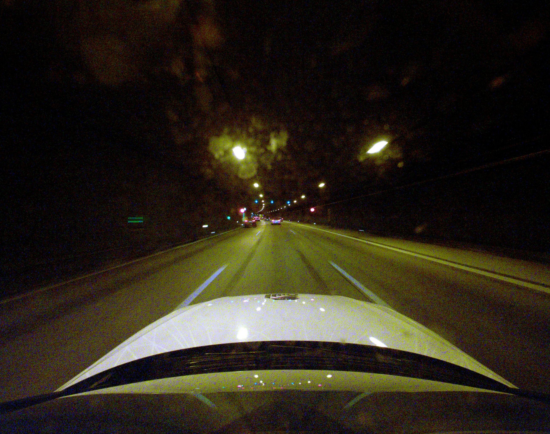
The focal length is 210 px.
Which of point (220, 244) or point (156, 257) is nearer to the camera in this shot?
point (156, 257)

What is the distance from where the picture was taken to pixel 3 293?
434cm

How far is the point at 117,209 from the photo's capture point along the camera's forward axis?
8855 millimetres

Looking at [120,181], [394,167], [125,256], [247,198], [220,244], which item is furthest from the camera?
[247,198]

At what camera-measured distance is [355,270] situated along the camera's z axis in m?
5.74

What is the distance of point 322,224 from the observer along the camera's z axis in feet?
120

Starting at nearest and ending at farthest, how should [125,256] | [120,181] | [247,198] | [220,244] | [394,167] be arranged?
1. [125,256]
2. [120,181]
3. [220,244]
4. [394,167]
5. [247,198]

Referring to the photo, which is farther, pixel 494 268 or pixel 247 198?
pixel 247 198

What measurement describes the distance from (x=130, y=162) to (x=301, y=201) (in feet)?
121

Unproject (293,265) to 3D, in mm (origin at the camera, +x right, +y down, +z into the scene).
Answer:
(468, 1526, 6372)

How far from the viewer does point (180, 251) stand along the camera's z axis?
31.0 ft

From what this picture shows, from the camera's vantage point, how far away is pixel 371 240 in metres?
13.1

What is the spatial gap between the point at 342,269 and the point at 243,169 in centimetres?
1197

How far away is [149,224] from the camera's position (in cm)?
1122

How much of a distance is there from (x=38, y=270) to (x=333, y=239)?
12.9 m

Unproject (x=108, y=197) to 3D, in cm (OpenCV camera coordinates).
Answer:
(-696, -74, 839)

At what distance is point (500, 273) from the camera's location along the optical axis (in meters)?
5.30

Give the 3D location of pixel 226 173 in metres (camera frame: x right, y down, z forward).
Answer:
(-4.42, -3.52, 17.26)

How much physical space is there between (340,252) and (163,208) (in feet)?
34.6

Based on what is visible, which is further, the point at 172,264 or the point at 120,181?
the point at 120,181

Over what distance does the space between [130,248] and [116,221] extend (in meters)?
1.42

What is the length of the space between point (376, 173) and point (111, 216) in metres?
16.5

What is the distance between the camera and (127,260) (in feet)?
24.8
